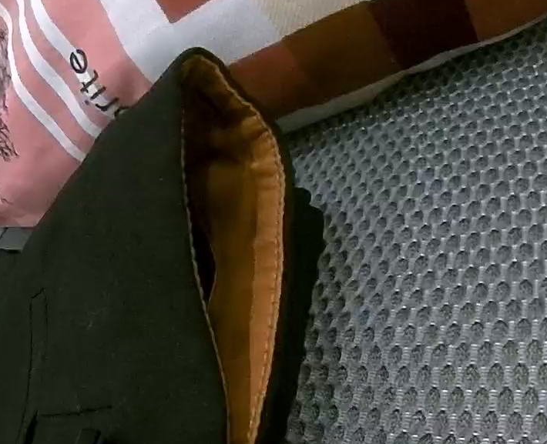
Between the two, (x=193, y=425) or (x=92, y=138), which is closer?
(x=193, y=425)

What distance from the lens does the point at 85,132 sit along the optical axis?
25.2 cm

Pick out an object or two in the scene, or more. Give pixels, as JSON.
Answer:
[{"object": "pants", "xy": [135, 340]}]

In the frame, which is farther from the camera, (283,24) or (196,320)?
(283,24)

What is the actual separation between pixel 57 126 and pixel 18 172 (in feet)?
0.17

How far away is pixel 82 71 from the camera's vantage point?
0.23m

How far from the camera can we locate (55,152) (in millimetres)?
264

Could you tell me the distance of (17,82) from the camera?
0.810 feet

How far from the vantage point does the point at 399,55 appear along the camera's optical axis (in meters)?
0.19

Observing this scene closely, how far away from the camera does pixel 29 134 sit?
0.862ft

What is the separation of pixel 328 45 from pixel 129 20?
9.0 cm

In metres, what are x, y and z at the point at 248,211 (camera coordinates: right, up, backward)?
(-0.007, 0.003, -0.143)

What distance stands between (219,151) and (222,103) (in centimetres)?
1.6

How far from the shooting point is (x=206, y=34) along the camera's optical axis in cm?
19.7

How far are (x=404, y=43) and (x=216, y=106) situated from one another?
91 millimetres

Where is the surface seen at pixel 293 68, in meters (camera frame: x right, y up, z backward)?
(0.011, 0.067, -0.202)

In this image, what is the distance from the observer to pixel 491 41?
0.599 feet
